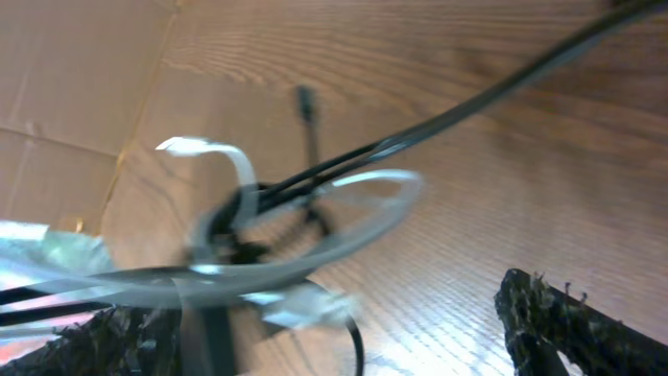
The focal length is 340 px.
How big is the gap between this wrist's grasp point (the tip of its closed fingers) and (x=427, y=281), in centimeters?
18.2

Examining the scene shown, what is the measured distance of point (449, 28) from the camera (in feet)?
0.958

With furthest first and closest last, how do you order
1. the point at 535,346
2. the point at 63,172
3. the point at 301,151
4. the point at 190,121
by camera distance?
1. the point at 63,172
2. the point at 190,121
3. the point at 301,151
4. the point at 535,346

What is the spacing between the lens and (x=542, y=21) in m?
0.241

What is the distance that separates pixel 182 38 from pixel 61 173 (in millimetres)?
414

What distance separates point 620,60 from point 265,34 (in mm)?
431

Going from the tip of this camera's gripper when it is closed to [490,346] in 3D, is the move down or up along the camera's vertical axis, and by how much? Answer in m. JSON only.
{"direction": "down", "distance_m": 0.069}

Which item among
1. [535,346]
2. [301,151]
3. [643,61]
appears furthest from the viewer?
[301,151]

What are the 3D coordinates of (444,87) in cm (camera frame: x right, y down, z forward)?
(9.5, -8.3, 28.3)

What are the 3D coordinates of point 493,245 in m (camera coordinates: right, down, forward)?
(0.111, 0.041, 0.231)

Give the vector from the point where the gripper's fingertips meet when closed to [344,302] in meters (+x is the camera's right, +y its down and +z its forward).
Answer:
(0.013, 0.069, 0.208)

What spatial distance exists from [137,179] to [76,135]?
0.184m

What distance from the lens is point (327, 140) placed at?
0.364m

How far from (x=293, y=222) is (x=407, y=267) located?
14.5cm

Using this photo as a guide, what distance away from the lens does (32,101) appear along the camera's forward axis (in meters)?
0.699

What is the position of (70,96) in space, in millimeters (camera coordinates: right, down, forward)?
(-569, -196, 732)

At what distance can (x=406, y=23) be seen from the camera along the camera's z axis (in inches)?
12.83

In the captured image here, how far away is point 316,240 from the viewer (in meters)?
0.342

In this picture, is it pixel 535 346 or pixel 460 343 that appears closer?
pixel 535 346

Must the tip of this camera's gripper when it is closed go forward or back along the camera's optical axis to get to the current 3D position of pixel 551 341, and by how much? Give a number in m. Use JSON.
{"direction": "back", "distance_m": 0.026}

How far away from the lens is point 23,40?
664mm

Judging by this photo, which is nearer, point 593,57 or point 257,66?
point 593,57

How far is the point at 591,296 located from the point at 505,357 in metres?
0.063

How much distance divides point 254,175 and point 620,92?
14.44 inches

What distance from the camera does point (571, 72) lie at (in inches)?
8.73

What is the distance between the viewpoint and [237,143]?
487 millimetres

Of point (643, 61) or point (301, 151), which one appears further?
point (301, 151)
